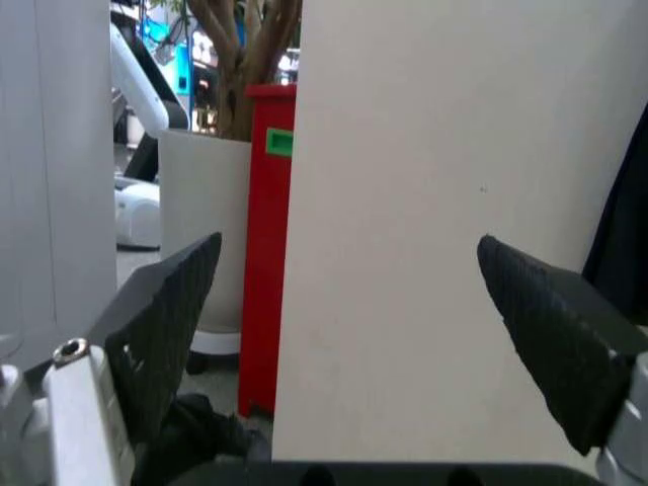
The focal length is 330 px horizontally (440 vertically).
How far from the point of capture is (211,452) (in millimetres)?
696

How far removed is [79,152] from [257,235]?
0.453m

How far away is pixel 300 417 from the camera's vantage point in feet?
1.887

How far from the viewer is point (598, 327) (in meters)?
0.080

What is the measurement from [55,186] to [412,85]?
0.770m

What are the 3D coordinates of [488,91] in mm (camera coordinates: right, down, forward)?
(205, -144, 408)

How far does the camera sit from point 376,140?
46.5 centimetres

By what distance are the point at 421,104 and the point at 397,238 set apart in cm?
14.0

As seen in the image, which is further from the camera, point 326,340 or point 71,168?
point 71,168

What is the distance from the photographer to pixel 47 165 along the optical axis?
699 millimetres

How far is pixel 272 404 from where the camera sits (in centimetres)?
76.9

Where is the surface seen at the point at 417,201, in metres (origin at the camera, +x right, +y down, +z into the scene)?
(0.130, -0.046, 0.456)

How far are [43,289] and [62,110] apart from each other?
300 millimetres

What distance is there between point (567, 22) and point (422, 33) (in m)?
0.158

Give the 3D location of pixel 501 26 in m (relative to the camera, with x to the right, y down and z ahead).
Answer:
(0.214, -0.198, 0.394)

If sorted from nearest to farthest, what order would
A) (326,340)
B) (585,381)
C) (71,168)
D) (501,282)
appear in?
(585,381), (501,282), (326,340), (71,168)

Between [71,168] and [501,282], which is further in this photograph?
[71,168]

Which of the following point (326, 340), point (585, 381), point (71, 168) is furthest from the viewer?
point (71, 168)

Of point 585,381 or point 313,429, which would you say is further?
point 313,429

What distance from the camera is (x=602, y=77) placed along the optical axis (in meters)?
0.366

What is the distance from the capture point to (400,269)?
1.565 ft

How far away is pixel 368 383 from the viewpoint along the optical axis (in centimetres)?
52.0

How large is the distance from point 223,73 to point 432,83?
0.667 metres
